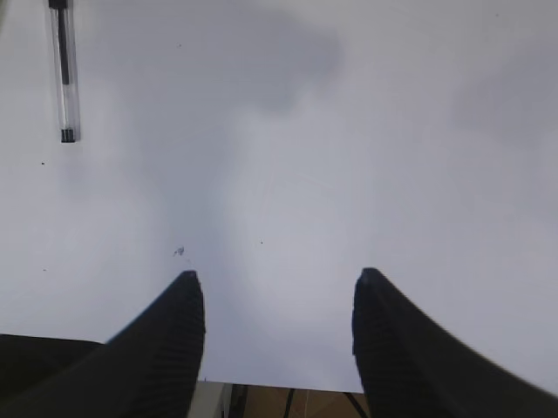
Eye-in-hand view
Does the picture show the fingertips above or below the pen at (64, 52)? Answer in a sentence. The fingertips appear below the pen at (64, 52) in the picture.
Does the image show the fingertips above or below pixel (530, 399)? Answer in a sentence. The fingertips appear above pixel (530, 399) in the image.
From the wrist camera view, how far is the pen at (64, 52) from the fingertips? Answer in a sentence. The Euclidean distance from the gripper fingertips to the pen at (64, 52) is 23.4cm.
